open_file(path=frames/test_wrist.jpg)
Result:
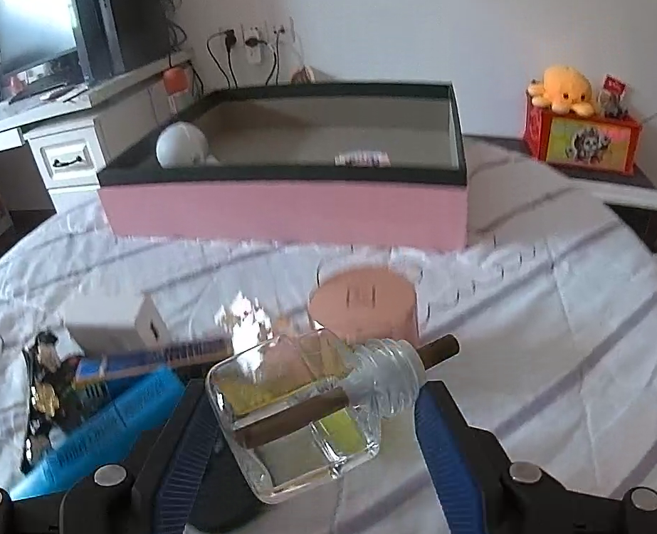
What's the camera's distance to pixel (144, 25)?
1095mm.
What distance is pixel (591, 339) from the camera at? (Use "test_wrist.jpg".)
201mm.
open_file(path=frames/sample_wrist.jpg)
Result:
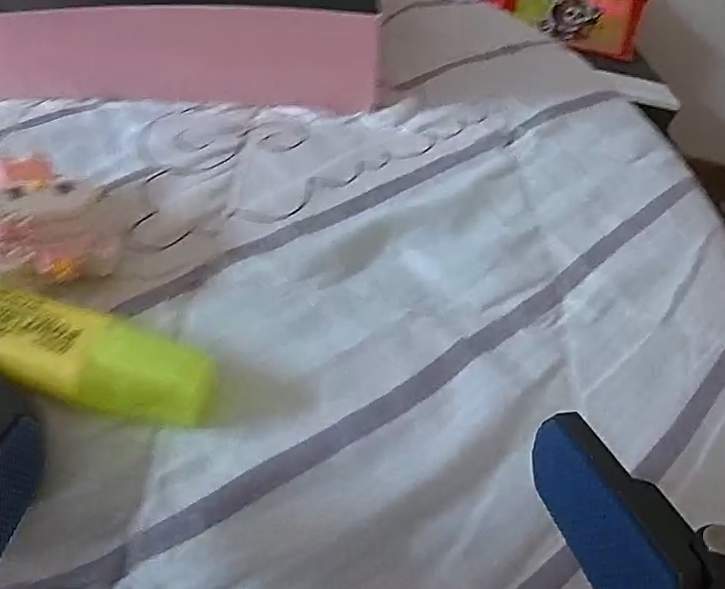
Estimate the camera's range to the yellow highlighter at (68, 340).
131mm.
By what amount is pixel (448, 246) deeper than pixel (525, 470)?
52mm.
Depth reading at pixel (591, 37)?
1076mm.
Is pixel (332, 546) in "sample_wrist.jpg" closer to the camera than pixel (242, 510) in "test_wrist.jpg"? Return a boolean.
True
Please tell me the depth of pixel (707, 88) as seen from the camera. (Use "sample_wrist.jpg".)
1335mm.
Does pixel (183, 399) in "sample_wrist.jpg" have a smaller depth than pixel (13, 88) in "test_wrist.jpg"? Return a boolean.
True
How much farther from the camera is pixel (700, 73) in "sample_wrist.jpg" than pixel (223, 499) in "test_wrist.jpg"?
1164mm.
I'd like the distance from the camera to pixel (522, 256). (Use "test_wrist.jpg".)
264mm.
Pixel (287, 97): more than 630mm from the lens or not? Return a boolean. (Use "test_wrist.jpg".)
False
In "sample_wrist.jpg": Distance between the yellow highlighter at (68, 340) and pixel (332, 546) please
80mm.
